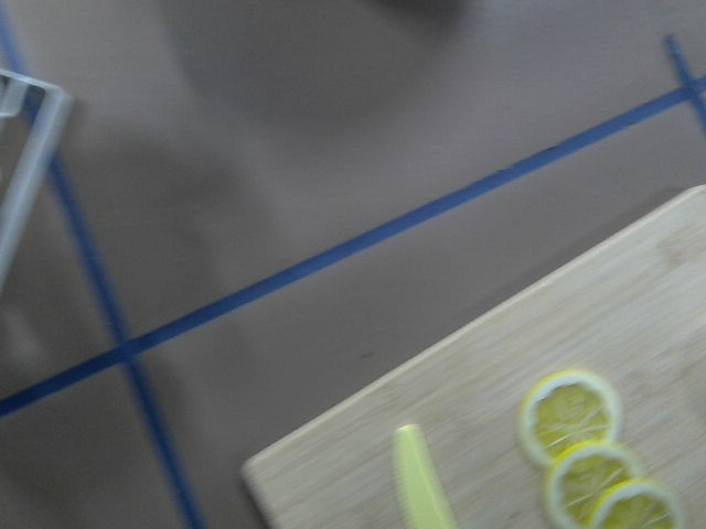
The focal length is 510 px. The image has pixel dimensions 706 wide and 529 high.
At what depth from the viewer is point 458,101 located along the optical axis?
1.095 feet

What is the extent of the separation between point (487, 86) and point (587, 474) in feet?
0.81

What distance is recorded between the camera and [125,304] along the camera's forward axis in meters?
0.32

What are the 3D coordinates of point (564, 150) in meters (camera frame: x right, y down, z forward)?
(0.137, -0.076, 0.333)

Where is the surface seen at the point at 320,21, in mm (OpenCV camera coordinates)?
(-22, -162, 338)

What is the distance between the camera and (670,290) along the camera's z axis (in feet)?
1.04

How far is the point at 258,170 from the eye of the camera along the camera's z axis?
1.076 ft

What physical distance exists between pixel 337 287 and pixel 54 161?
0.20 metres

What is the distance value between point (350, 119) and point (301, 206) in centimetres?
6.5

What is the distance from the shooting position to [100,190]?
0.33 m

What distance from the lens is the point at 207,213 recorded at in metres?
0.33

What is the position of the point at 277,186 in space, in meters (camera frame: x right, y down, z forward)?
(-0.049, -0.052, 0.327)

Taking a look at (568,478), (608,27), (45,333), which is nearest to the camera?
(568,478)

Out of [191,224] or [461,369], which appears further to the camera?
[191,224]

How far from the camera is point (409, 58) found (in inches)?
13.24

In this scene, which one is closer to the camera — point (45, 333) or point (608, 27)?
point (45, 333)

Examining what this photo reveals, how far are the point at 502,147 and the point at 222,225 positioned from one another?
0.19 meters

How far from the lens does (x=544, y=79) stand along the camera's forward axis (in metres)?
0.34

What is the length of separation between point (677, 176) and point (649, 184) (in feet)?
0.07

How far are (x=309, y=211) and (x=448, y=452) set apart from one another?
0.17 meters

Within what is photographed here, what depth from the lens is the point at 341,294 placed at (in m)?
0.32

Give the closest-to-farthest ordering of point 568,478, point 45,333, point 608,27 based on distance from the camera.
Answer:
1. point 568,478
2. point 45,333
3. point 608,27
